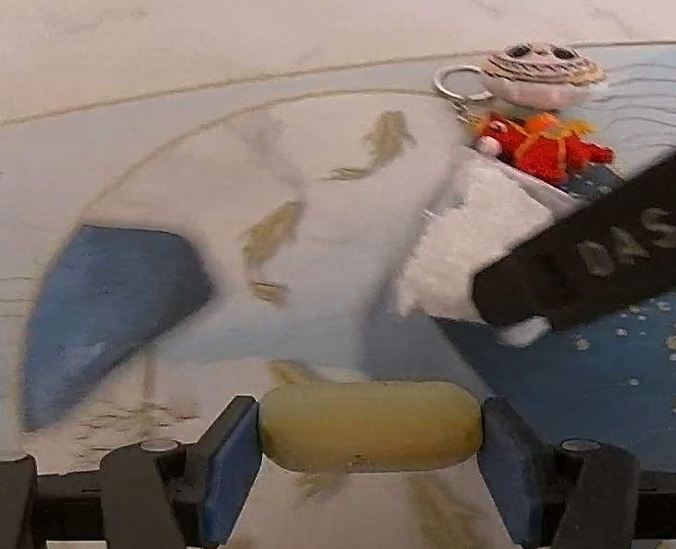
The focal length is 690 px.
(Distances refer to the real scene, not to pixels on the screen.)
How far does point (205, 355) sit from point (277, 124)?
0.398ft

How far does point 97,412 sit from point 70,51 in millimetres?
237

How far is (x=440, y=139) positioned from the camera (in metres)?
0.287

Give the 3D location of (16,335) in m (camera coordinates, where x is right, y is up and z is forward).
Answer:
(-0.118, -0.023, 0.233)

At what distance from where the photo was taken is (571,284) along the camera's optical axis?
114 millimetres

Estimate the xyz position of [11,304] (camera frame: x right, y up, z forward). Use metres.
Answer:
(-0.125, -0.012, 0.243)

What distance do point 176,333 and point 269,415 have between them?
10.4 cm

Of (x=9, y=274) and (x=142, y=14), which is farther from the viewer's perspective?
(x=142, y=14)

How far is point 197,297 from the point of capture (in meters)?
0.240

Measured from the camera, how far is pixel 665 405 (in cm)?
20.0

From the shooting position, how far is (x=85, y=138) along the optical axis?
0.998ft

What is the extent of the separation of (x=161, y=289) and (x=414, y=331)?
3.60 inches

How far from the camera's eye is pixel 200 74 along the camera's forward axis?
12.98 inches

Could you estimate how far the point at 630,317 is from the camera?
0.223m

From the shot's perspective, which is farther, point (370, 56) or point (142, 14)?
point (142, 14)

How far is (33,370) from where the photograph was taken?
0.223 m

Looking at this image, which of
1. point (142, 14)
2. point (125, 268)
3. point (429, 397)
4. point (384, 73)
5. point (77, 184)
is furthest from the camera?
point (142, 14)

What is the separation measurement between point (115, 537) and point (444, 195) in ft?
0.689

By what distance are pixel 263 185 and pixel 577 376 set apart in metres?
0.143

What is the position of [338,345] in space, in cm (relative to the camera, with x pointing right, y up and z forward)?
(0.0, -2.3, 22.4)

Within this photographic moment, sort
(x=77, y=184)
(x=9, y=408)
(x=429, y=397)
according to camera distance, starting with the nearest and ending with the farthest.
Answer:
(x=429, y=397), (x=9, y=408), (x=77, y=184)

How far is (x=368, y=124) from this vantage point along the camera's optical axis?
296mm

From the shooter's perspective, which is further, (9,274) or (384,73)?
(384,73)
